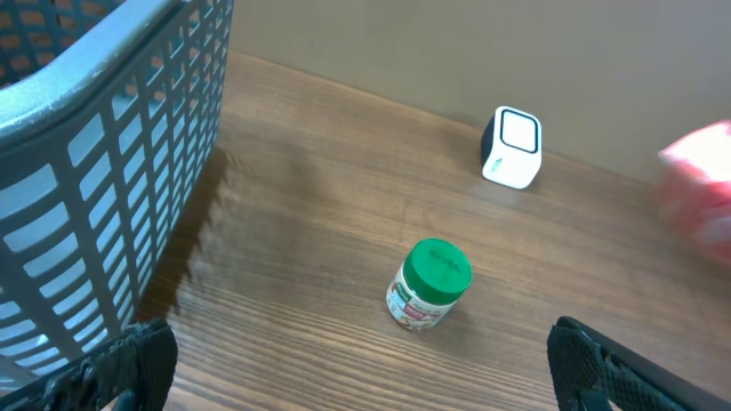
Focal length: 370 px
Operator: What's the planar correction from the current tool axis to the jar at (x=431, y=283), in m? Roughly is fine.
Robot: The gripper should go 0.06 m right and 0.15 m down.
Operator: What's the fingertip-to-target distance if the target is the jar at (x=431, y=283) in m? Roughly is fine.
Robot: I'd put it at 0.27 m.
